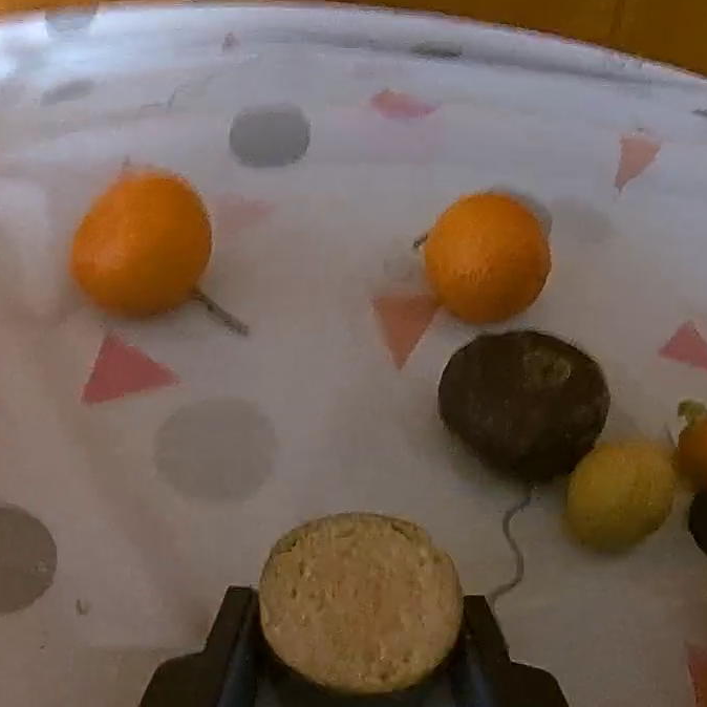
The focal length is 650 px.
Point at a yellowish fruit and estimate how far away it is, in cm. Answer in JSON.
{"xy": [623, 483], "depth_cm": 13.3}
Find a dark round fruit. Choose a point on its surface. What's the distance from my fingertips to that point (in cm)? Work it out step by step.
Where the fingertips would meet: pixel (352, 606), depth ~ 13.1 cm
Dark round fruit: pixel (525, 397), depth ~ 14.4 cm
Ahead = object depth - fingertip depth = 14.4 - 13.1 = 1.3 cm
Right of the fingertips ~ 3.9 cm
Down from the fingertips ~ -4.4 cm
Straight-line distance = sqrt(ahead**2 + right**2 + down**2) = sqrt(1.3**2 + 3.9**2 + (-4.4)**2) = 6.0 cm
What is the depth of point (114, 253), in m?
0.153
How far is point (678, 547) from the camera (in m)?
0.146
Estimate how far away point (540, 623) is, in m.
0.129
